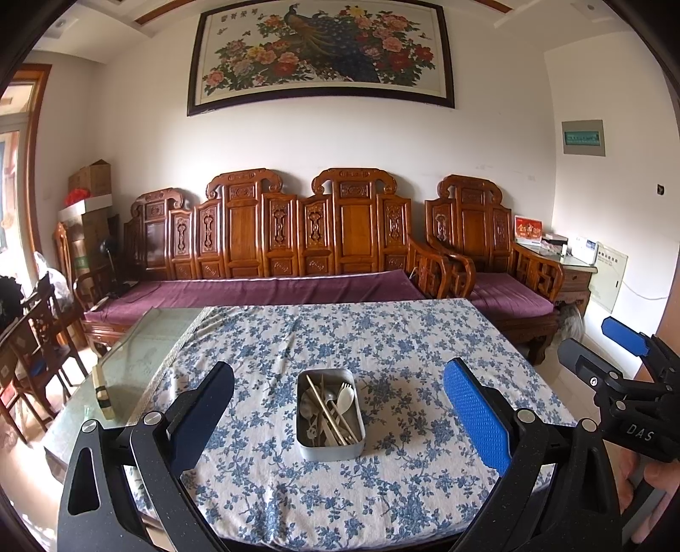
In this picture, how far from the camera is the carved wooden sofa located at (x=272, y=238) (meters)?
1.533 meters
Tell me the distance between the camera and the blue-flowered tablecloth located at (x=383, y=340). Give it in meters.
0.753 meters
From this vantage point, how far off is the armchair located at (x=489, y=251) (meters)?
1.574 meters
Give the depth of the white plastic fork located at (x=345, y=397) relative to the camera. Give it in meters.
0.528 meters
Check: the rectangular metal tin located at (x=332, y=448) nearer than 0.6 meters to camera? Write 1 for yes and 0 for no.
1
Along the viewing direction, how far away is the point at (x=513, y=232) (meters)?
1.569 meters
Is it the point at (x=210, y=327) or the point at (x=261, y=218) that's closer to the camera?
the point at (x=210, y=327)
